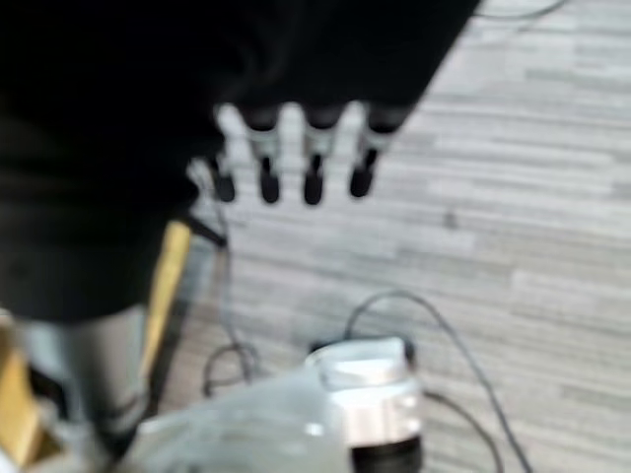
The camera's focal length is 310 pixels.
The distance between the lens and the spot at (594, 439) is 523 mm.
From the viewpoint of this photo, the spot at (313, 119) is 110 mm away.
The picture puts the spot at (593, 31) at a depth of 720 mm.
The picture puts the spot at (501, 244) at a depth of 637 mm.
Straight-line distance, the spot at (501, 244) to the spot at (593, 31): 588 mm.
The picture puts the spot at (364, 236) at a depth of 696 mm.
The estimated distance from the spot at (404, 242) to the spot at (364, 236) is 87 mm.
